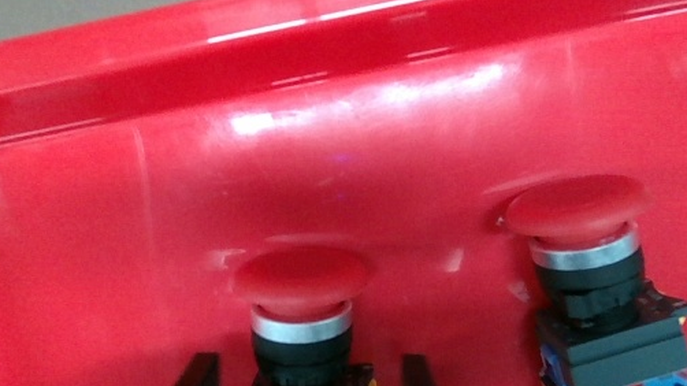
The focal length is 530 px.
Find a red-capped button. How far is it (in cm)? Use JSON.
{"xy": [579, 211], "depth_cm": 14.8}
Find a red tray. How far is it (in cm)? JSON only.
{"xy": [99, 167], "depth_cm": 17.0}
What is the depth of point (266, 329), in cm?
14.5
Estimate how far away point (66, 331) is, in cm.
17.5
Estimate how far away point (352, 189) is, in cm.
17.0
